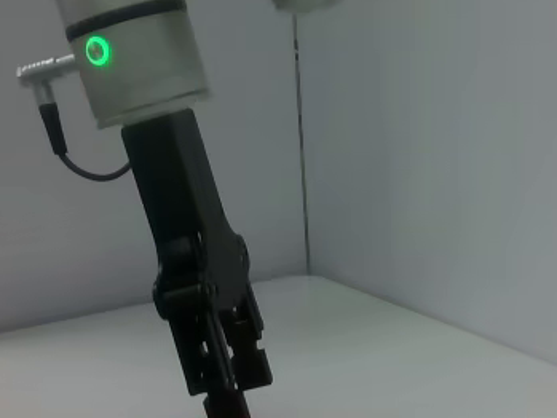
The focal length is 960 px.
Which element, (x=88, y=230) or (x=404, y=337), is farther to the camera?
(x=88, y=230)

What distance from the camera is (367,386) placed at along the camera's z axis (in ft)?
2.20

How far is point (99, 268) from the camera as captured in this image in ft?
3.01

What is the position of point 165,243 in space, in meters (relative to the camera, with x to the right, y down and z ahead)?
(-0.052, 0.016, 0.445)

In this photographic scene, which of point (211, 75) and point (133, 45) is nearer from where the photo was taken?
point (133, 45)

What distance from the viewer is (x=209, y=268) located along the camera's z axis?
441 mm

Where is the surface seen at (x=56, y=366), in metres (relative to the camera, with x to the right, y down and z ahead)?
(-0.172, 0.122, 0.765)

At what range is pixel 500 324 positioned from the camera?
73.9 cm

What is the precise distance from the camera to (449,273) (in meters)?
0.79

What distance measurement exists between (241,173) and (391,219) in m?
0.18

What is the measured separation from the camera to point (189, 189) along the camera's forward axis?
43.6 centimetres

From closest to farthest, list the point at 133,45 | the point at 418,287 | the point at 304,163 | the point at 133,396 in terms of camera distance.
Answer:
the point at 133,45, the point at 133,396, the point at 418,287, the point at 304,163

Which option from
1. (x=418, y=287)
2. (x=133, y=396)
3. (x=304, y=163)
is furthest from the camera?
(x=304, y=163)

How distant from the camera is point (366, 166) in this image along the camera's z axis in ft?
2.90

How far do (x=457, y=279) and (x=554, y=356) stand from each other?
0.381 ft

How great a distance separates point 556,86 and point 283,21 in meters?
0.39

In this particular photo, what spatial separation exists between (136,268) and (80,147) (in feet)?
0.42

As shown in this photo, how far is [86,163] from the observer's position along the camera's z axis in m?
0.90

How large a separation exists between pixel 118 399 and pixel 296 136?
1.295 feet

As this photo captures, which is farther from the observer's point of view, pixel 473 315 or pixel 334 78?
pixel 334 78

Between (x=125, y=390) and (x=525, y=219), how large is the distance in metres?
0.31

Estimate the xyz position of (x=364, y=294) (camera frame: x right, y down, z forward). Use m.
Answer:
(0.082, 0.081, 0.914)

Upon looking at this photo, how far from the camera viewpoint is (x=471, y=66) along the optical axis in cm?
72.4
